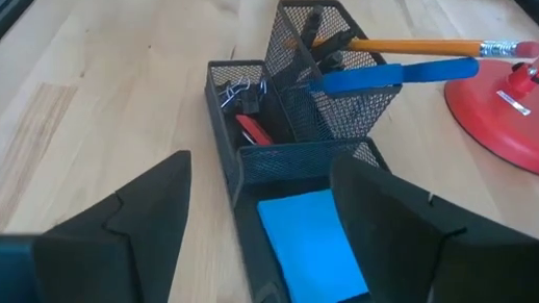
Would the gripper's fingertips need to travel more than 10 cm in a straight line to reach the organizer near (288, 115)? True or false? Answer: True.
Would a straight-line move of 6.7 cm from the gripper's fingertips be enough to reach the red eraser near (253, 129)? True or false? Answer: False.
